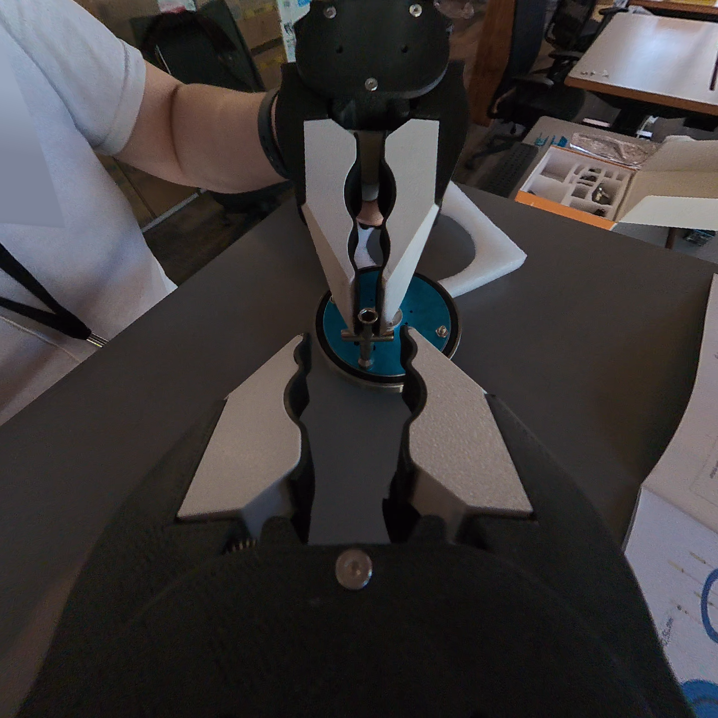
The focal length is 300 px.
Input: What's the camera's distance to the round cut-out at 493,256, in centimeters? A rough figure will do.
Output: I'd say 23 cm.
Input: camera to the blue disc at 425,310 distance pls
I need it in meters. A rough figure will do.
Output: I'd estimate 0.20 m.
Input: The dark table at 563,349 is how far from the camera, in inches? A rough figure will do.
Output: Close to 8 in.
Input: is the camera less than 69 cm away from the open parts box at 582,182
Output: no
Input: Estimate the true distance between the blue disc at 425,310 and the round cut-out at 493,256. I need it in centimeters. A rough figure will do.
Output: About 8 cm, straight-line.
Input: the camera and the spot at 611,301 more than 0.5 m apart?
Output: no
